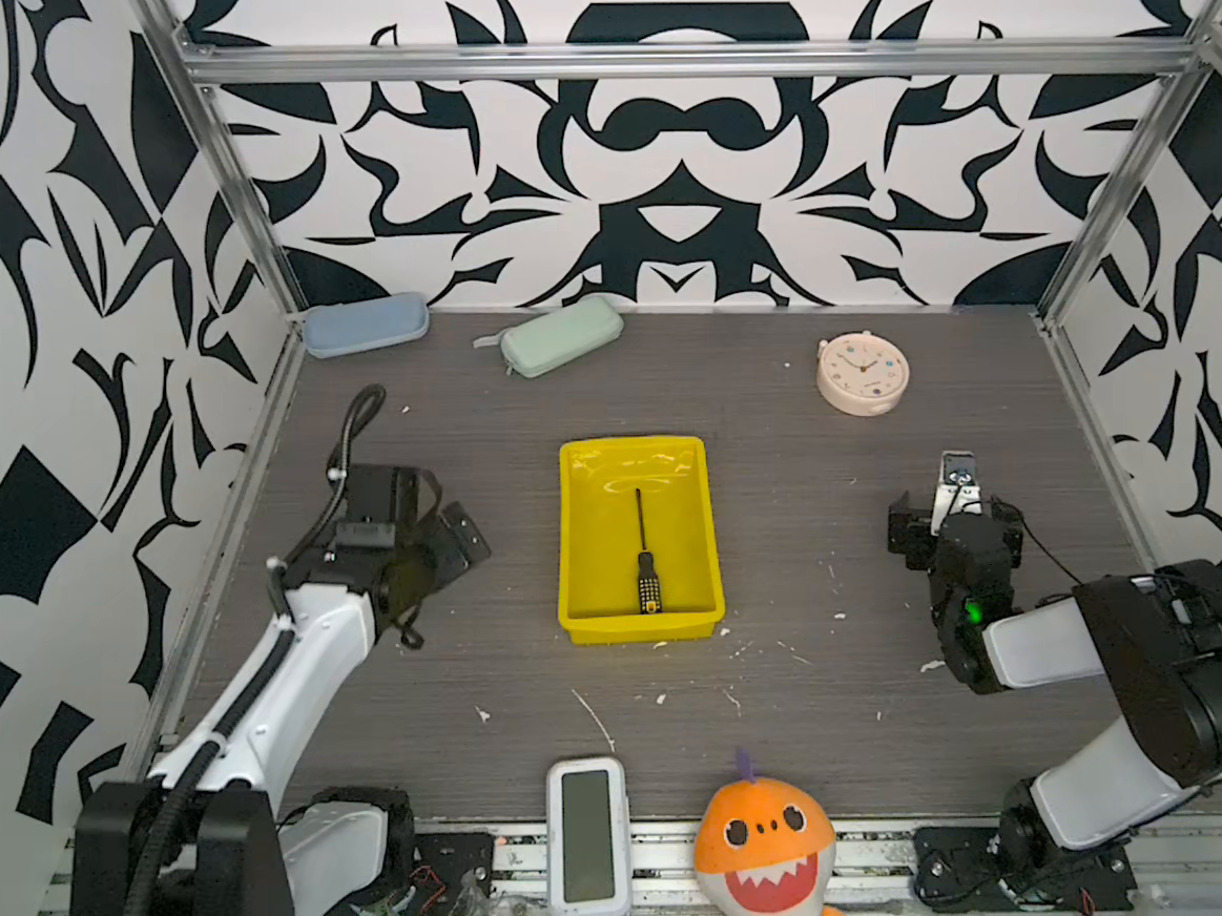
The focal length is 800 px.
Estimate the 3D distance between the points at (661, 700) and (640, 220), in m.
0.657
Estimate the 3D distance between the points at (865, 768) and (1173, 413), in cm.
59.8
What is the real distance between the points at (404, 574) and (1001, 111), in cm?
91.8
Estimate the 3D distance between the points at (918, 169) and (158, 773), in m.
1.059
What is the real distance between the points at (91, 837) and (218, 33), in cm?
86.9
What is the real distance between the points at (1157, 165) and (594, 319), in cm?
78.1
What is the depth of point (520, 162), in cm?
109.4
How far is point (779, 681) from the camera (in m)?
0.876
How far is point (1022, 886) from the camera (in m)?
0.686
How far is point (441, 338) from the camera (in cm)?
120.2
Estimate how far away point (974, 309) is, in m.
1.273
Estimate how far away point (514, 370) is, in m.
1.138
